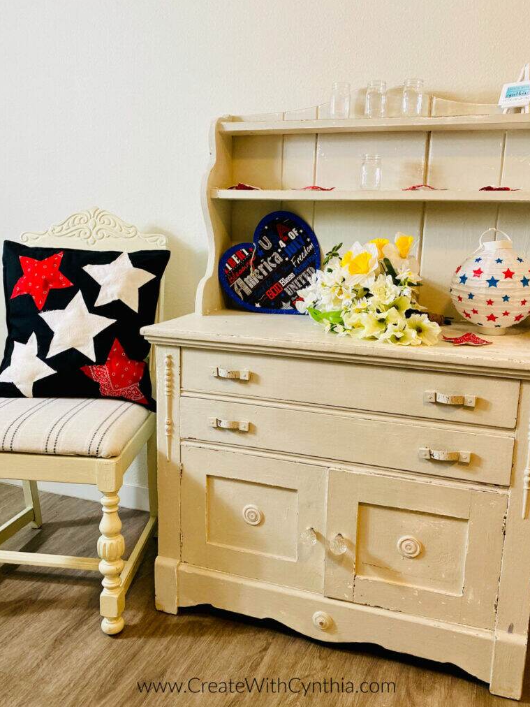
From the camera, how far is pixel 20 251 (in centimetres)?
179

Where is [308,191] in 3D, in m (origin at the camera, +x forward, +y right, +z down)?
(1.59, 0.12, -0.44)

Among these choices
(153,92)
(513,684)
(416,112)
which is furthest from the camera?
(153,92)

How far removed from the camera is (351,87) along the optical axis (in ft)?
5.54

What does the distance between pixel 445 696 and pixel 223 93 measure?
5.74ft

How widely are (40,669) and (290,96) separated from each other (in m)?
1.66

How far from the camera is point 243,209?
185cm

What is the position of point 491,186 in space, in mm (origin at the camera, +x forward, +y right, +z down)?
(1560, 597, -438)

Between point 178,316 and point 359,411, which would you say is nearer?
point 359,411

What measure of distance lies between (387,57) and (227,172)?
55 cm

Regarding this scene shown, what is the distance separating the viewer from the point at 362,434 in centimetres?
138

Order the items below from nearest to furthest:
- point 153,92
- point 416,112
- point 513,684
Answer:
1. point 513,684
2. point 416,112
3. point 153,92

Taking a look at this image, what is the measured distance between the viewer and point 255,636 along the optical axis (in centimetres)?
153

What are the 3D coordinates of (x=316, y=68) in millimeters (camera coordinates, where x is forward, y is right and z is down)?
(1724, 150, -827)

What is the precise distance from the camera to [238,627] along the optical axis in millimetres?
1570

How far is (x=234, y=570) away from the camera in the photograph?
1.55 metres

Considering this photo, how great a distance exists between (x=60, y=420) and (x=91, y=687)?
2.05 feet

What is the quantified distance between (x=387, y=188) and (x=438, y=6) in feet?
1.59

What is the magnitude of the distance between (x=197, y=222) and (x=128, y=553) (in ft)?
3.58

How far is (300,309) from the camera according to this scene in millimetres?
1633

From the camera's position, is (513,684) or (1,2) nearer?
(513,684)

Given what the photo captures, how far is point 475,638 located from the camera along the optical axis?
1.35m

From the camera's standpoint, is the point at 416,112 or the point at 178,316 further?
the point at 178,316
